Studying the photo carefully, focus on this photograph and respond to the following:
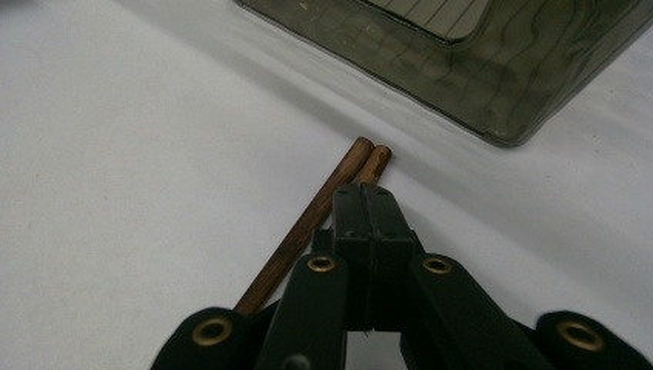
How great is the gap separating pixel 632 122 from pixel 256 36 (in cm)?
15.8

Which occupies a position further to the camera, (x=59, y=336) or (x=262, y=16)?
(x=262, y=16)

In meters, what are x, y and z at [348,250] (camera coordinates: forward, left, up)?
(0.072, -0.005, -0.014)

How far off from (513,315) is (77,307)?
134 millimetres

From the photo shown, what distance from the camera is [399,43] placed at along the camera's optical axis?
4.57 inches

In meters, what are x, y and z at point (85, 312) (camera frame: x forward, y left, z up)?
(0.103, 0.074, -0.039)

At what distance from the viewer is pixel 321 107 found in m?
0.134

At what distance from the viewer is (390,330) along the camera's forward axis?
0.243 feet

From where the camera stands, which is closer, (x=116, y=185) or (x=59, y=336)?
(x=59, y=336)

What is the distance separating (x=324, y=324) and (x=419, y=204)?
7.3 cm

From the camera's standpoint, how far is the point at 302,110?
133 mm

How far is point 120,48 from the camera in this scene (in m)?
0.148

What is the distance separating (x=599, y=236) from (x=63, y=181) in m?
0.190

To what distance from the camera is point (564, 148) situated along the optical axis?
4.98 inches

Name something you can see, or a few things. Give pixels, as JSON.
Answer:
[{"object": "brown wooden chopsticks", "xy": [308, 227]}]

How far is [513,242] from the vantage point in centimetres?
11.1

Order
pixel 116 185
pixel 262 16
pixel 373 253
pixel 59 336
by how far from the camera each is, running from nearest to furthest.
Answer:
1. pixel 373 253
2. pixel 59 336
3. pixel 116 185
4. pixel 262 16

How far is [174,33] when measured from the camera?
0.496 ft
